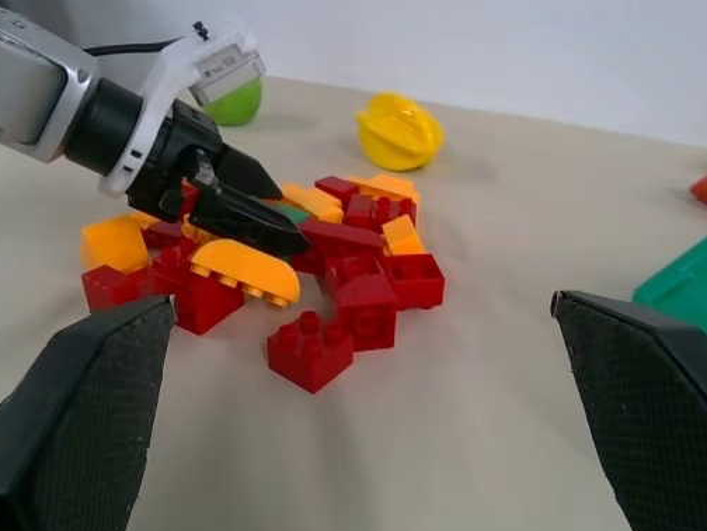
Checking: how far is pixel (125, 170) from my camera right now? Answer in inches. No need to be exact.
It's about 11in away.
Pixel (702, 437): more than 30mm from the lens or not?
Yes.
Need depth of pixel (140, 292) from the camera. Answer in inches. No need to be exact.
Roughly 12in.
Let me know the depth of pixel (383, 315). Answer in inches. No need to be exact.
Depth: 11in.
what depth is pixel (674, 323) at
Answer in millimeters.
Somewhere near 77mm.
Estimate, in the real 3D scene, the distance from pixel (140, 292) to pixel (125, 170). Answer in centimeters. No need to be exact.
Approximately 7cm.
